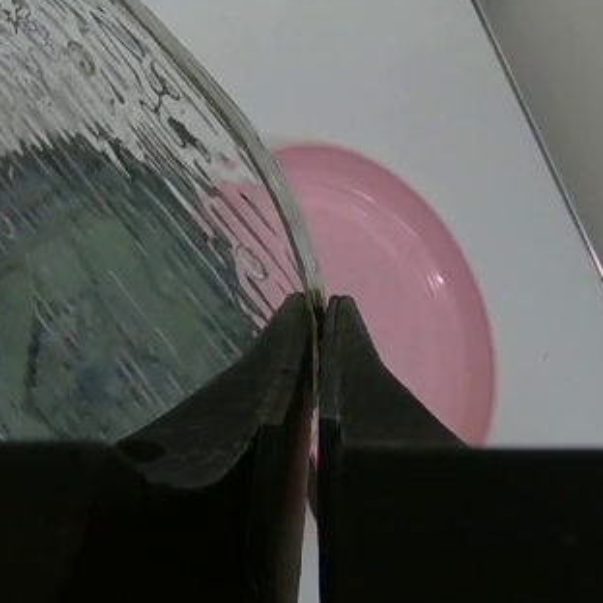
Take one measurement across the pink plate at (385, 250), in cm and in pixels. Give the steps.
Physical span ≈ 18.1 cm
Opposite edges: (295, 144), (493, 392)
Span in pixels = √((493 - 295)² + (392 - 144)²) = 317 px
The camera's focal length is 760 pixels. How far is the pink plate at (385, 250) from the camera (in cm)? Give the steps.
Depth = focal length · physical span / span in pixels = 760 · 18.1 / 317 = 43.4 cm
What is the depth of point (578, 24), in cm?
66.6
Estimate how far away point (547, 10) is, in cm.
68.4
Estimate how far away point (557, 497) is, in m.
0.032
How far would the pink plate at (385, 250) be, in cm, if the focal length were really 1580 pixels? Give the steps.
Depth = focal length · physical span / span in pixels = 1580 · 18.1 / 317 = 90.2 cm
